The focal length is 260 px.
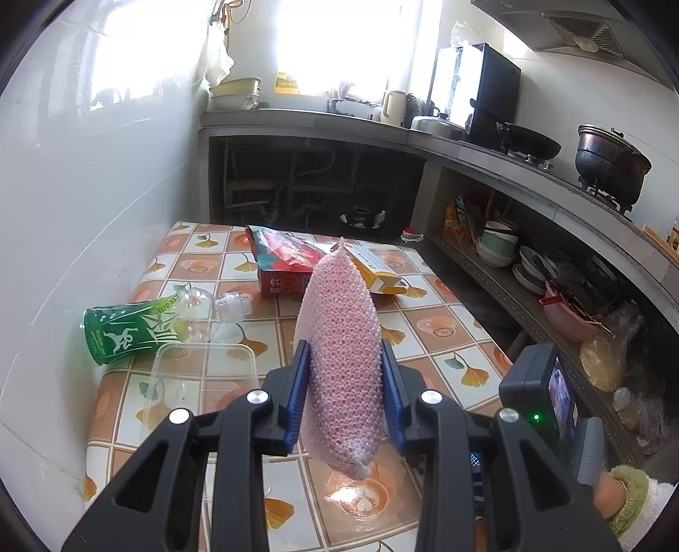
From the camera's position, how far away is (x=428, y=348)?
35.0 cm

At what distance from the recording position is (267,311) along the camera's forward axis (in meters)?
0.366

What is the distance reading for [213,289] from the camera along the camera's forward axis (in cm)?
38.3

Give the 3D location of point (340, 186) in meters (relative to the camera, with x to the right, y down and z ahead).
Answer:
(0.003, -0.568, 1.407)

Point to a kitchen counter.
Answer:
(488, 153)

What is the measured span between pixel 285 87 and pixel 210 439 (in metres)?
1.722

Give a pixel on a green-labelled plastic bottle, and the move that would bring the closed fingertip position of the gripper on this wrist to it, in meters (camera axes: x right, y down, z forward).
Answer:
(140, 327), offset (-0.215, 0.009, 0.089)

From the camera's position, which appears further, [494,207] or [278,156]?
[278,156]

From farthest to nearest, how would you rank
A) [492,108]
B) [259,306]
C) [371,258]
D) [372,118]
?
1. [372,118]
2. [492,108]
3. [371,258]
4. [259,306]

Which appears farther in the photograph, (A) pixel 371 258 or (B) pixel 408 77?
(B) pixel 408 77

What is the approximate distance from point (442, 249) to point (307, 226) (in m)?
0.818

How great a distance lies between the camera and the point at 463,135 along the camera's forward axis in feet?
3.009

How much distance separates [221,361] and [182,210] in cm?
67.7

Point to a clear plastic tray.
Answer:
(200,382)

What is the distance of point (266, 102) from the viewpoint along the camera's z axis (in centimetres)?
119.6

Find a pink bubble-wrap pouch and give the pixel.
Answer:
(340,339)

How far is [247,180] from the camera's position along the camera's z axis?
138.6 centimetres

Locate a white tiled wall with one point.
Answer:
(97, 191)

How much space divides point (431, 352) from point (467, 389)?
0.249 feet

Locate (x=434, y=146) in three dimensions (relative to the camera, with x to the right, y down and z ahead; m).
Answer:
(0.385, -0.569, 0.902)

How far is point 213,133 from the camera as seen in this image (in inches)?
32.98

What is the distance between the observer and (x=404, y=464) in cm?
20.9
